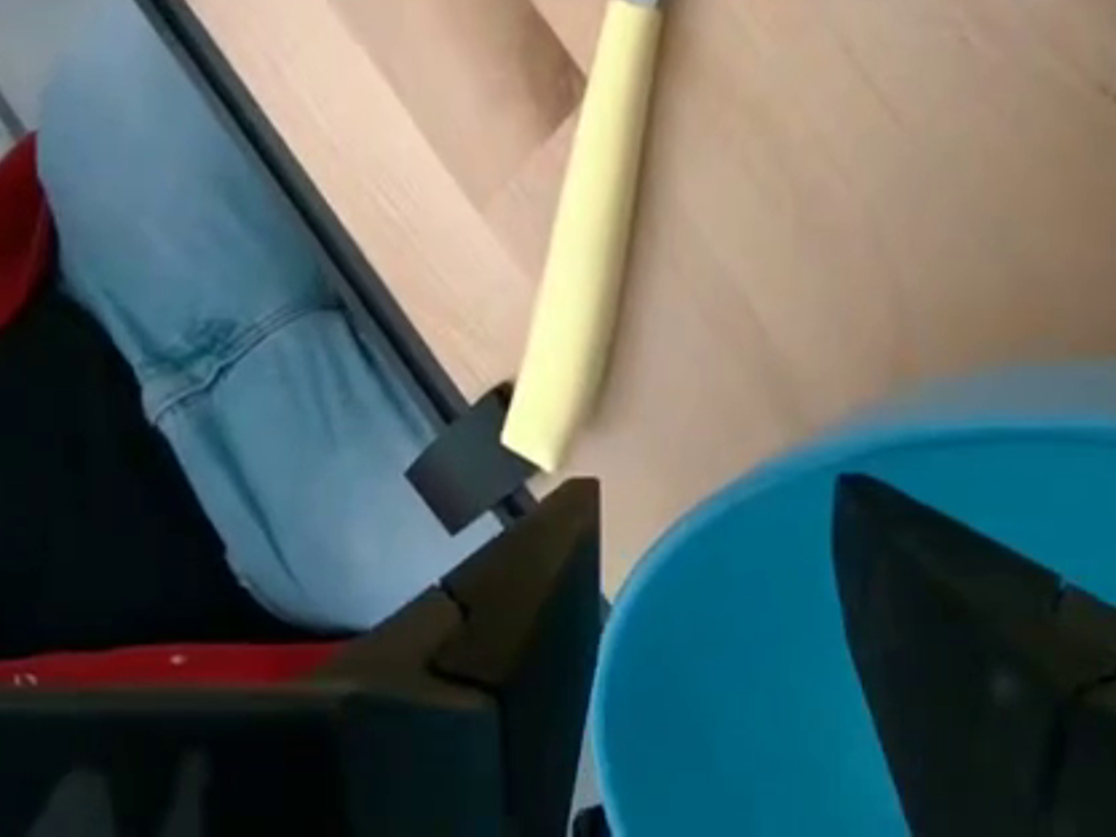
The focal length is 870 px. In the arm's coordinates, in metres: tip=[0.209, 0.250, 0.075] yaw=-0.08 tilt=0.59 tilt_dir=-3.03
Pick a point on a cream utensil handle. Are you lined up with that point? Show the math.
Cream utensil handle: at (576, 311)
Going straight down, the gripper lands at: (907, 308)
Gap right in the picture ≈ -0.072 m
Gap up in the picture ≈ -0.015 m
Picture right, in the arm's axes = (cos(yaw), sin(yaw)) = (cos(-0.08), sin(-0.08)) = (0.997, -0.080)
Picture up, in the arm's axes = (-sin(yaw), cos(yaw)) = (0.080, 0.997)
Move = gap right * picture right + gap up * picture up = -0.072 * (0.997, -0.080) + (-0.015) * (0.080, 0.997) = (-0.073, -0.009) m
Goal = tip + move = (0.209, 0.250) + (-0.073, -0.009) = (0.136, 0.241) m
Distance to move = sqrt((-0.073)^2 + (-0.009)^2) = 0.074 m
Lined up (within 0.02 m)? 0.074 >= 0.02, so no
